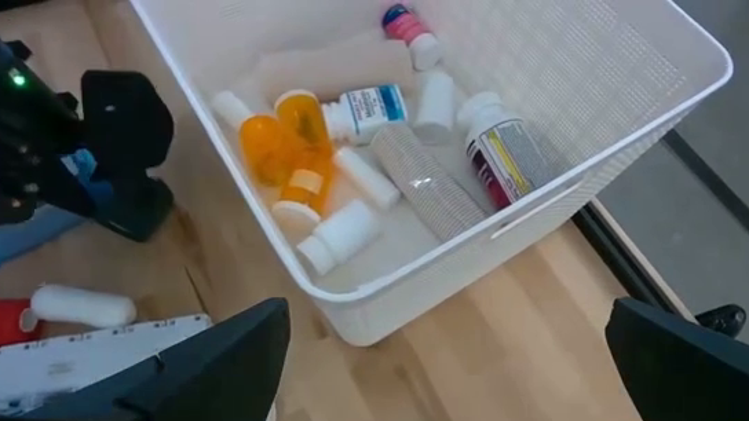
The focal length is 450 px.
**Question:** On the image's horizontal axis, does the long white pill organizer near 44,369 fall left or right of the small white bottle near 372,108?
A) left
B) right
**Answer:** A

**Question:** Select down or up: on screen, which way is the small white bottle from the long white pill organizer near 44,369?
A) down
B) up
**Answer:** B

**Question:** Looking at this image, is the small white bottle too wide for a gripper whose fingers open to 3 centimetres?
A) No
B) Yes
**Answer:** B

